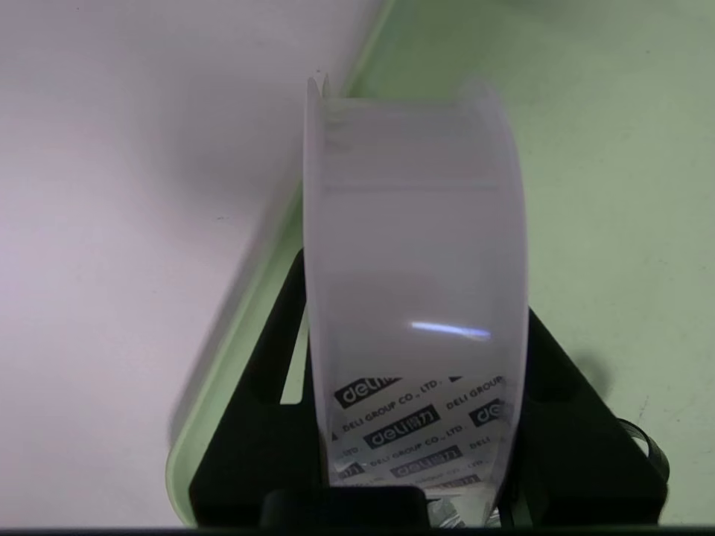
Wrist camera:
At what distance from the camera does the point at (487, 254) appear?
7.6 cm.
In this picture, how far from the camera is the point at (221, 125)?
16.5 cm.
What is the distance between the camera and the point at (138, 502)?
19.9 cm.
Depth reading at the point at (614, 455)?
7.2 cm.
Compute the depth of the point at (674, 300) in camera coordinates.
18.1 cm.
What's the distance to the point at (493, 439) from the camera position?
7.9 cm.
